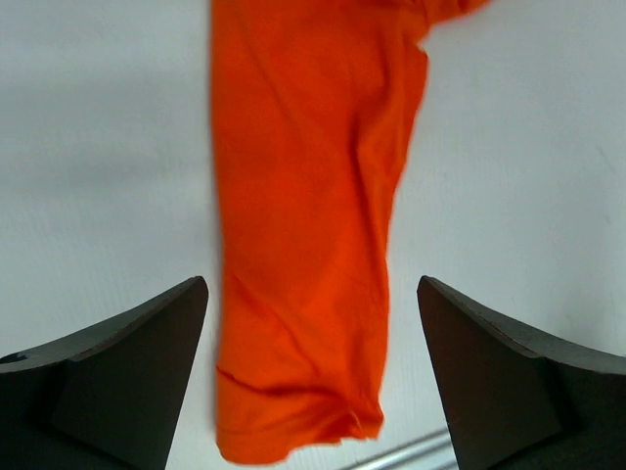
farthest of the spot at [24, 305] and the spot at [151, 395]: the spot at [24, 305]
measured depth of the spot at [46, 312]: 10.1 inches
camera range to the spot at [582, 350]: 3.1 inches
